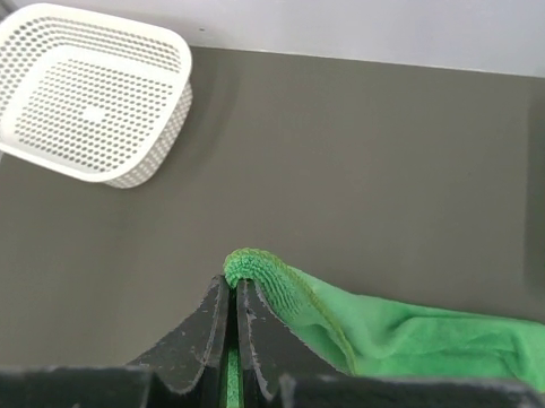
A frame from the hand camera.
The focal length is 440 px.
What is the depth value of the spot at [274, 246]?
56.5 cm

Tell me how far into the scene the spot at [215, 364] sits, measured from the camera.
7.6 cm

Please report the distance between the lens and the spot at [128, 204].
62.1 cm

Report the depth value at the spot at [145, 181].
62.9 cm

